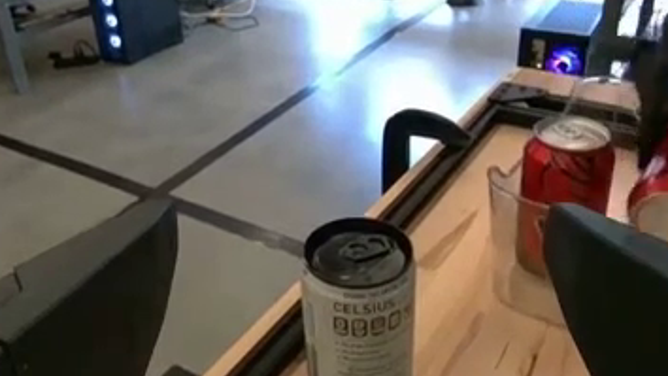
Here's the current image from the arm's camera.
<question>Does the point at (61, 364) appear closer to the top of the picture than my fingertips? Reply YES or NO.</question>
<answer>NO.</answer>
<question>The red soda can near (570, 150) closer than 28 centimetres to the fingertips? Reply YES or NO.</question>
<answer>NO.</answer>
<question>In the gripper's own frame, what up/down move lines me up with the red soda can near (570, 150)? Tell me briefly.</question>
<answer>The gripper should go 11.2 centimetres down.</answer>
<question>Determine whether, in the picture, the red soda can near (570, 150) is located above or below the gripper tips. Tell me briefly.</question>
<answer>The red soda can near (570, 150) appears above the gripper tips in the picture.</answer>
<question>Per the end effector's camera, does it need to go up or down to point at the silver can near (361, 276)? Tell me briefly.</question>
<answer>Looks like down.</answer>
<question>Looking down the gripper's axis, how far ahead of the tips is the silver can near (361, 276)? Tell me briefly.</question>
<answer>Approximately 14.9 centimetres.</answer>
